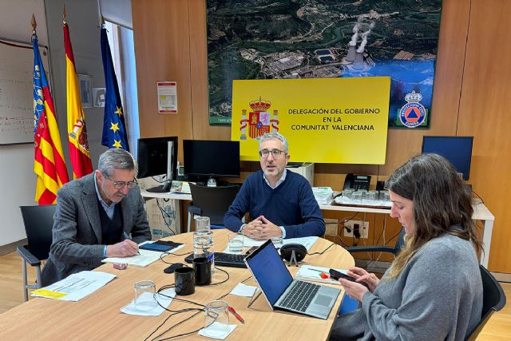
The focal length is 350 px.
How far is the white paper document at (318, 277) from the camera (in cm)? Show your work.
Edge pixels: (298, 268), (346, 273)
Actual size across the view ≈ 21.4 cm
Size in pixels = √((346 − 298)² + (273 − 268)²) = 48 px
Depth = focal length × actual size / size in pixels = 350 × 21.4 / 48 = 156.0 cm
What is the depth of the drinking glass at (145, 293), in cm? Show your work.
Edge pixels: (145, 280), (145, 310)
Actual size across the view ≈ 11.7 cm
Size in pixels = 310 − 280 = 30 px
Depth = focal length × actual size / size in pixels = 350 × 11.7 / 30 = 136.5 cm
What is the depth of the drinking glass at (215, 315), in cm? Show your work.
Edge pixels: (217, 300), (217, 327)
Actual size across the view ≈ 9.0 cm
Size in pixels = 327 − 300 = 27 px
Depth = focal length × actual size / size in pixels = 350 × 9.0 / 27 = 116.7 cm
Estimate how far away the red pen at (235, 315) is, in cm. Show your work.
Edge pixels: (228, 306), (244, 323)
Actual size across the view ≈ 8.3 cm
Size in pixels = √((244 − 228)² + (323 − 306)²) = 23 px
Depth = focal length × actual size / size in pixels = 350 × 8.3 / 23 = 126.3 cm
